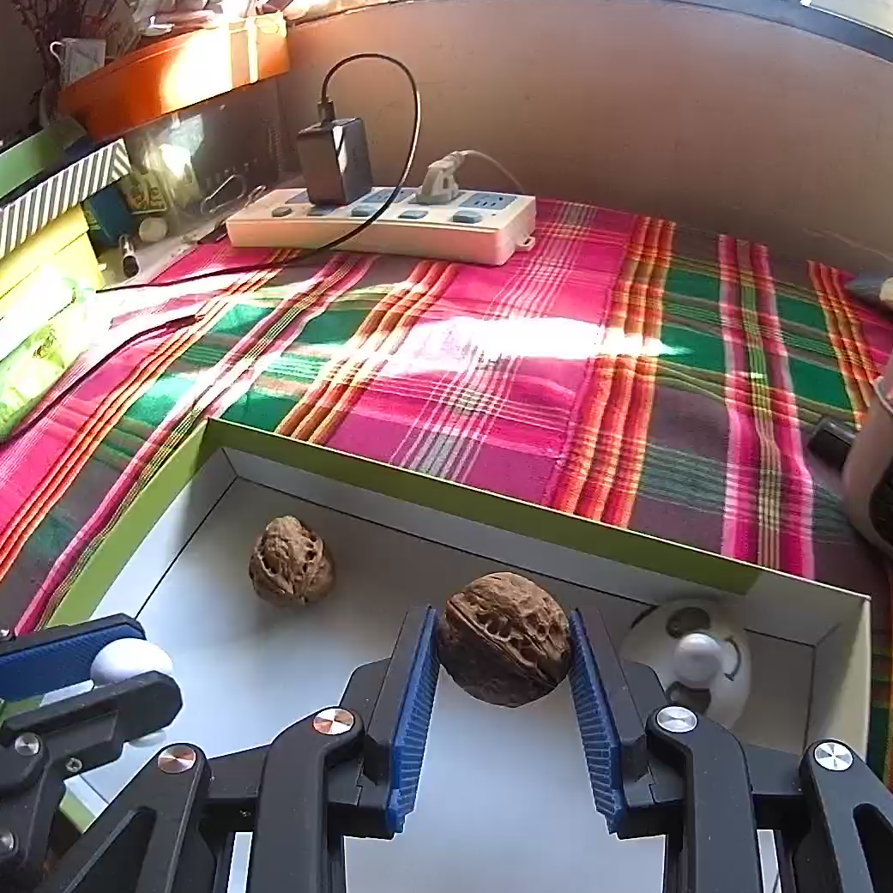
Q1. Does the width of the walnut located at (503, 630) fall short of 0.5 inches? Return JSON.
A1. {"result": false}

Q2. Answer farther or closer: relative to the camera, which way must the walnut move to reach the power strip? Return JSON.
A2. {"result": "farther"}

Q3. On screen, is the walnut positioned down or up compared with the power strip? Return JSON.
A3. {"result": "down"}

